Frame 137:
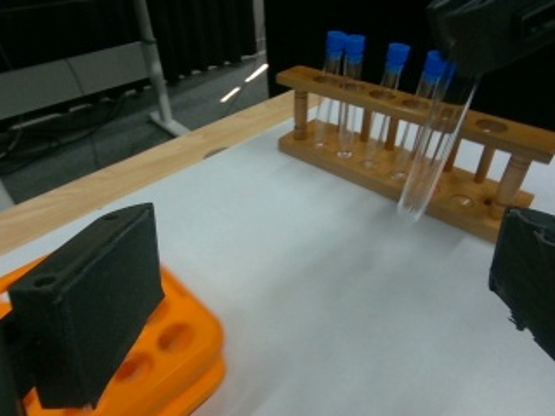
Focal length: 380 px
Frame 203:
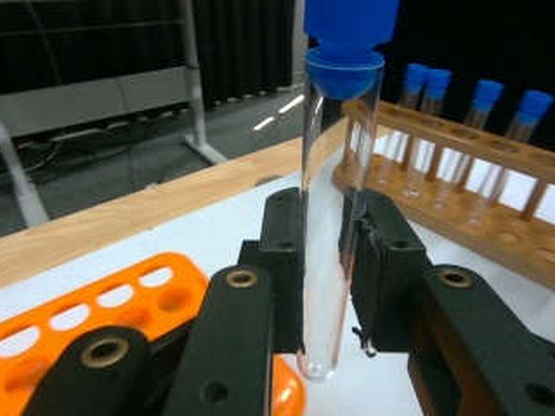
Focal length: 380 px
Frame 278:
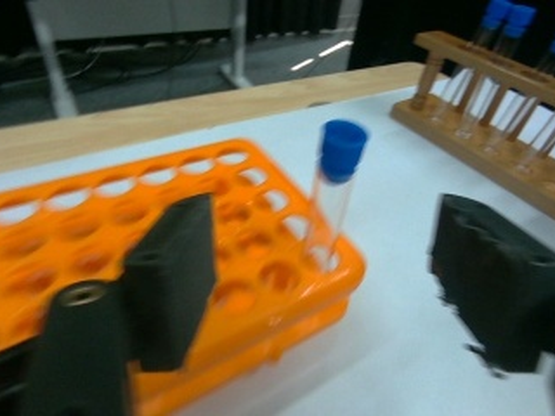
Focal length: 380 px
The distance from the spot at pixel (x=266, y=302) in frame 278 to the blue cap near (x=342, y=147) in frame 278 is 7.1 cm.
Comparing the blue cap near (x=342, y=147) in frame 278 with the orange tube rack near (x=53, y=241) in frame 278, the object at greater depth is the orange tube rack.
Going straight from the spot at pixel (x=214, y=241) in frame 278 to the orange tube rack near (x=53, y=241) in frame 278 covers 10.6 cm.
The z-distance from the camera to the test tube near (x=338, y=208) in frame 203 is 7.1 cm.
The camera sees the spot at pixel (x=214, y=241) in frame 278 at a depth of 9.9 cm.
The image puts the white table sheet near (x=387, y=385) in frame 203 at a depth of 20.8 cm.
